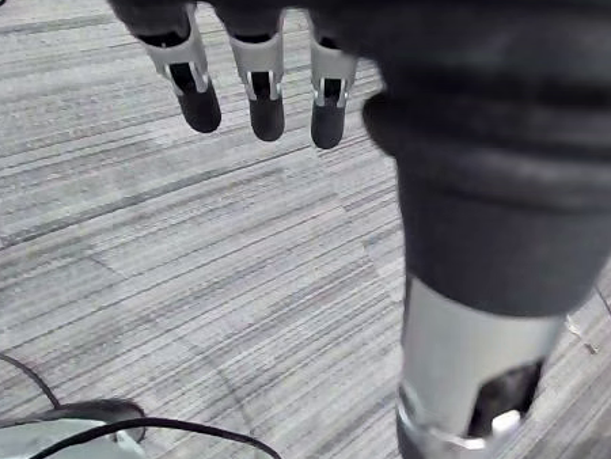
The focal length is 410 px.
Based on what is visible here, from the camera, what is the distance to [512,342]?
0.296 ft

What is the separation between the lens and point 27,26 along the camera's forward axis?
0.564 meters

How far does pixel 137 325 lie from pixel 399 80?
1.744ft

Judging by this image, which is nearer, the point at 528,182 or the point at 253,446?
the point at 528,182

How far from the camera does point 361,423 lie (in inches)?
23.35

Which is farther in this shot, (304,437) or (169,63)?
(304,437)

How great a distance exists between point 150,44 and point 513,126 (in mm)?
87

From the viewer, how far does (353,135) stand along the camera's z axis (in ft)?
2.450

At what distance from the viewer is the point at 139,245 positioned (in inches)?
21.83

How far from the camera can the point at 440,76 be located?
0.065m

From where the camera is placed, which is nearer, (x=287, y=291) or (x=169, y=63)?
(x=169, y=63)

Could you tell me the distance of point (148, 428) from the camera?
499 mm

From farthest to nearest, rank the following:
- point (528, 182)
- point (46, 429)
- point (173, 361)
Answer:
1. point (173, 361)
2. point (46, 429)
3. point (528, 182)

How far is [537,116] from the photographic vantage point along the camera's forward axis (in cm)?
6.2

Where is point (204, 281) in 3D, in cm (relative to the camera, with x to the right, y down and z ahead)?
(-14.0, 7.3, 57.3)

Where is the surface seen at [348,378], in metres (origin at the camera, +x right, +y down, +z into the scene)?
(0.063, 0.220, 0.606)

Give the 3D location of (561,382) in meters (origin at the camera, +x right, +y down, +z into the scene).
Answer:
(0.475, 0.284, 0.752)

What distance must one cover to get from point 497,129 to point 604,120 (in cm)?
1.5

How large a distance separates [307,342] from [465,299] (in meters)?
0.535

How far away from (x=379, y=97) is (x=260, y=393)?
1.777 ft

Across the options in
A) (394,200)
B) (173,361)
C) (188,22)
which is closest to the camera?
(188,22)

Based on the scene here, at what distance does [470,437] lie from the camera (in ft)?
0.365

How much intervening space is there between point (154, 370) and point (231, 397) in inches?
4.10
